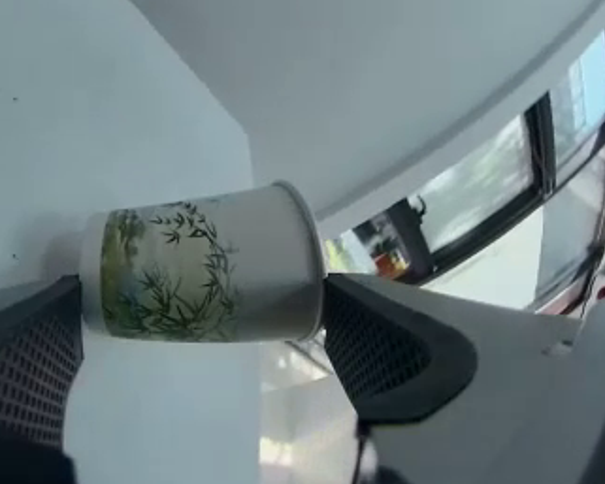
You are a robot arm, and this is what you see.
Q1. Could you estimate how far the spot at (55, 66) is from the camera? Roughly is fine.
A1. roughly 13 centimetres

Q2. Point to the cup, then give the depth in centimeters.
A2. (206, 272), 9 centimetres

